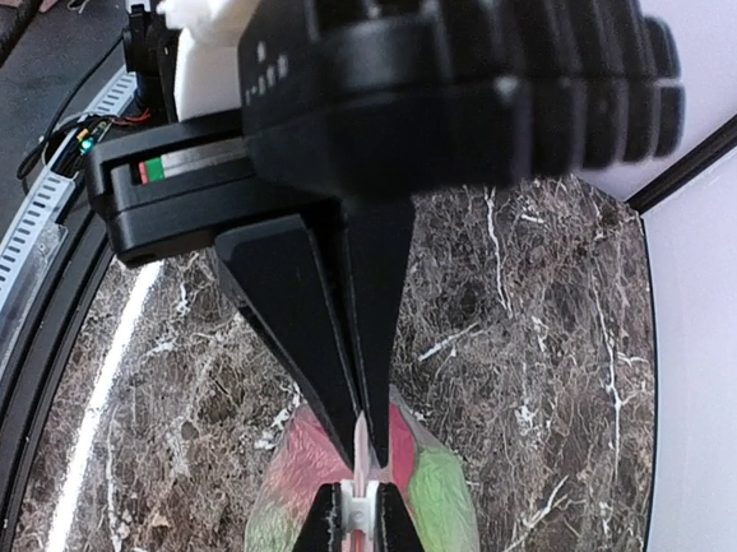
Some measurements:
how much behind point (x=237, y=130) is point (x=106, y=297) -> 265mm
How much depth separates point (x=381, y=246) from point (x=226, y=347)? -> 276mm
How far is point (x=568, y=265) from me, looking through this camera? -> 555mm
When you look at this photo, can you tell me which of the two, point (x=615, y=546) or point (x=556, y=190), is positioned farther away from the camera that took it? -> Point (x=556, y=190)
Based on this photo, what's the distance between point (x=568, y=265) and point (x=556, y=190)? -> 127mm
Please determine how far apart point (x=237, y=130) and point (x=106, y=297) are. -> 345mm
